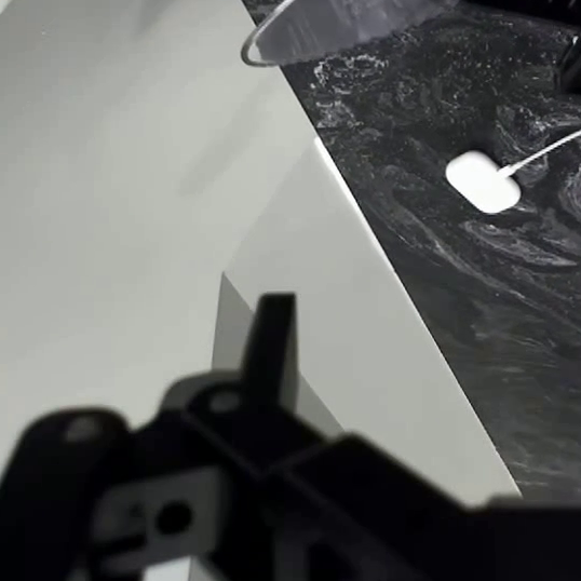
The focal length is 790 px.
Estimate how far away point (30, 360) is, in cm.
68.4
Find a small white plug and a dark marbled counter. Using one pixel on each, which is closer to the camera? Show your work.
Small white plug: pixel (485, 183), depth ≈ 65.0 cm
Dark marbled counter: pixel (579, 362), depth ≈ 83.8 cm
Compare the depths: 65.0 < 83.8
Closer: small white plug
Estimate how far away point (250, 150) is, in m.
0.766
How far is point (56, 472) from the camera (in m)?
0.098
